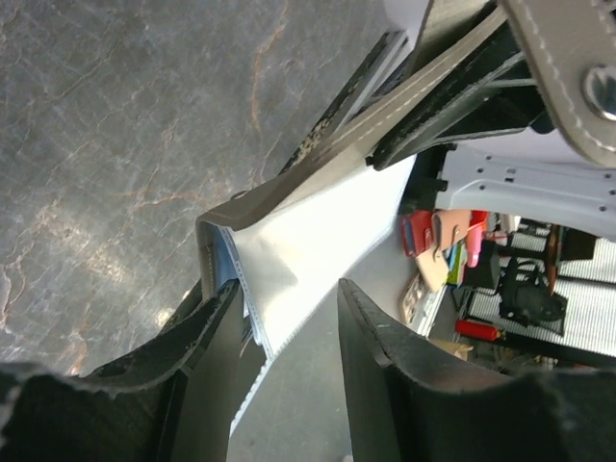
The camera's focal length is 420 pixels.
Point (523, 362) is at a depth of 394.8 centimeters.
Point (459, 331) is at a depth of 410.2 centimeters.
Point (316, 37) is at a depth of 49.8 centimeters.
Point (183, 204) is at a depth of 36.8 centimeters.
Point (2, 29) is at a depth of 24.5 centimeters.
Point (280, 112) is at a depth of 46.0 centimeters.
